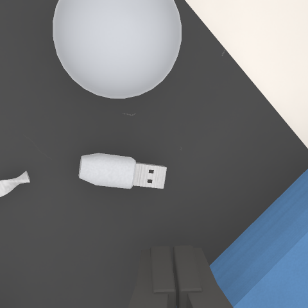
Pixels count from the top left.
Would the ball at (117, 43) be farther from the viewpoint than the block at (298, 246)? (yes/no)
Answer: no
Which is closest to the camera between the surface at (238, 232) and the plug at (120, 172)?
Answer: plug at (120, 172)
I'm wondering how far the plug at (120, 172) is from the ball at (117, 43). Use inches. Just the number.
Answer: 2
